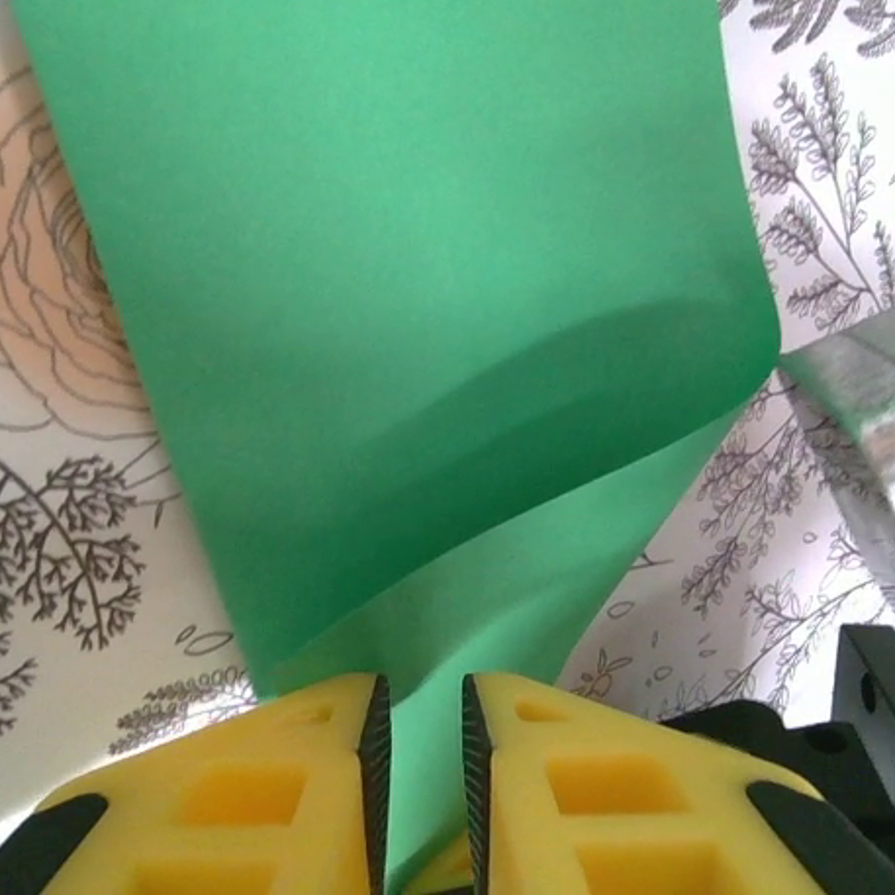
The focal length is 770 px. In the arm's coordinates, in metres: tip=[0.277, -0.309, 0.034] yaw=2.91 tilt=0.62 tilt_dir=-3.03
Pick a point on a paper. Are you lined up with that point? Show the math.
Paper: at (406, 247)
Going straight down, the gripper lands at: (367, 653)
Error right in the picture ≈ 0.009 m
Error up in the picture ≈ 0.053 m
Picture right, in the arm's axes = (cos(yaw), sin(yaw)) = (cos(2.91), sin(2.91)) = (-0.973, 0.230)
Picture up, in the arm's axes = (-sin(yaw), cos(yaw)) = (-0.230, -0.973)
Move = error right × picture right + error up × picture up = 0.009 × (-0.973, 0.230) + 0.053 × (-0.230, -0.973) = (-0.021, -0.049) m
Goal = tip + move = (0.277, -0.309) + (-0.021, -0.049) = (0.256, -0.358) m
Length of the move = √((-0.021)² + (-0.049)²) = 0.053 m
Lined up (within 0.02 m)? 0.053 ≥ 0.02, so no
